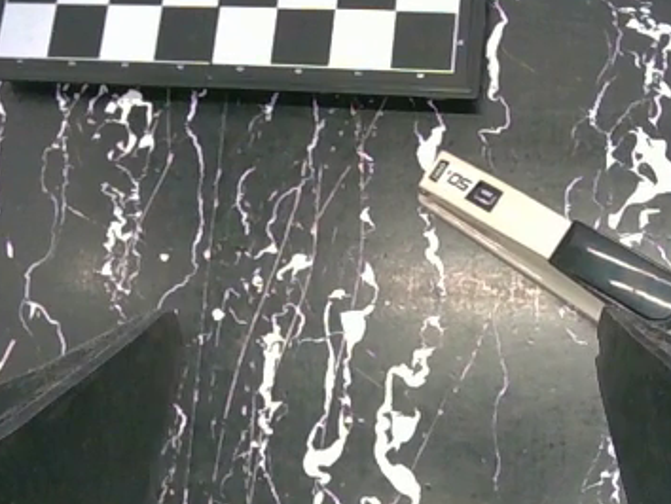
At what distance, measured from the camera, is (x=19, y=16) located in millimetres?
476

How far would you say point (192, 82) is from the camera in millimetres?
442

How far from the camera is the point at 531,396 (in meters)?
0.394

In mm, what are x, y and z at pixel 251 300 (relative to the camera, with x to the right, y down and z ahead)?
(-48, 28, 437)

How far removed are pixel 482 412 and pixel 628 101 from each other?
0.192 metres

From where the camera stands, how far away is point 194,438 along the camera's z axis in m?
0.432

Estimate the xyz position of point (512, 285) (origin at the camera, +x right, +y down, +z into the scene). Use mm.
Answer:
(98, 18, 405)

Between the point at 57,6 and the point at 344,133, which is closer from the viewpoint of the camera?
the point at 344,133

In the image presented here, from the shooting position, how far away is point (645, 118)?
0.402 metres

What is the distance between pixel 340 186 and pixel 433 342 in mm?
105

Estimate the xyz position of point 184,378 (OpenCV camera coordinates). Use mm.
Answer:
(-86, 73, 440)

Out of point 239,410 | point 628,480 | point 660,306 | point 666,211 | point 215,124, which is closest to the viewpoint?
point 628,480

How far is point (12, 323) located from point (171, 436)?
124 millimetres

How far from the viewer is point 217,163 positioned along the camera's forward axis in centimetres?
45.4

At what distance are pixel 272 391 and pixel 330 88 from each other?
0.175 metres

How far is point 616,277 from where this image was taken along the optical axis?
1.108ft

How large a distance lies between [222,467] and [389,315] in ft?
0.415

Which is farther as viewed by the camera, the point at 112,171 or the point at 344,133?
the point at 112,171

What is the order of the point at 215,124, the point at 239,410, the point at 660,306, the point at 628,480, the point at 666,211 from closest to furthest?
the point at 628,480 < the point at 660,306 < the point at 666,211 < the point at 239,410 < the point at 215,124

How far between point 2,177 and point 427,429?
308 mm

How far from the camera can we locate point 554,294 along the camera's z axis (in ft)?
1.300

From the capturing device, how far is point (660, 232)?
0.392 meters

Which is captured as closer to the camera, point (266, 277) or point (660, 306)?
point (660, 306)
